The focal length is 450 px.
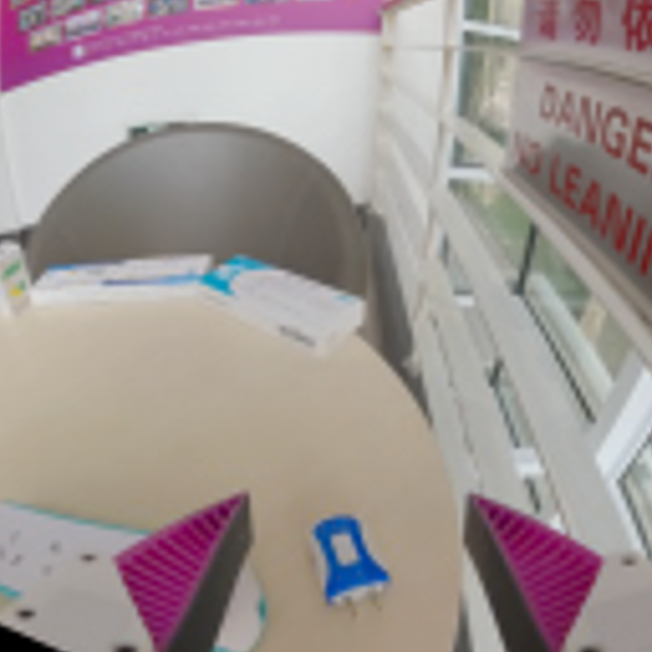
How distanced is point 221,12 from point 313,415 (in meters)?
2.10

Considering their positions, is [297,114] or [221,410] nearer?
[221,410]

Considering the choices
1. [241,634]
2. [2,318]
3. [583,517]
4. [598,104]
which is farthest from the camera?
[2,318]

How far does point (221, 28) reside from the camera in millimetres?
1717

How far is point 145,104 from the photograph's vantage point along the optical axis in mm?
1941

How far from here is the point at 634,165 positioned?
0.25 meters

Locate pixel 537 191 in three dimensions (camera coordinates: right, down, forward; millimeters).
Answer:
(221, -145, 420)

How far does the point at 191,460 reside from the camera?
0.29 metres

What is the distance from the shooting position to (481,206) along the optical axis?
111.08 inches

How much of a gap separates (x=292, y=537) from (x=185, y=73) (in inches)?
87.37

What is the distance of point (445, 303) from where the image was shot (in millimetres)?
887

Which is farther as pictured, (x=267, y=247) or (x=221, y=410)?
(x=267, y=247)

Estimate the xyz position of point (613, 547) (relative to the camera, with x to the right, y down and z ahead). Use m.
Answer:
(0.240, 0.189, 0.284)

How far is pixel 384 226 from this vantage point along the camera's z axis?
72.97 inches

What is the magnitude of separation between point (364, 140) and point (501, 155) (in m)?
1.64

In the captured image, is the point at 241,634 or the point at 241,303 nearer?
the point at 241,634

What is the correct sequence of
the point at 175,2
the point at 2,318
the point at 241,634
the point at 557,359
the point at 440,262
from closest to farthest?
the point at 241,634 → the point at 2,318 → the point at 440,262 → the point at 175,2 → the point at 557,359

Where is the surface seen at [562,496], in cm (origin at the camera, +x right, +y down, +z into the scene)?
(20.7, 15.1, 33.4)

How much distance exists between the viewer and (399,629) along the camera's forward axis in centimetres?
19.2

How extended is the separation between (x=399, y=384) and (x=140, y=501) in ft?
0.70

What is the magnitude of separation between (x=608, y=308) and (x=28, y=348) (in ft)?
1.72

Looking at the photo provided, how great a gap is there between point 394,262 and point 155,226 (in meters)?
0.86

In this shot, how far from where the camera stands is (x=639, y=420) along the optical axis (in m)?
1.31
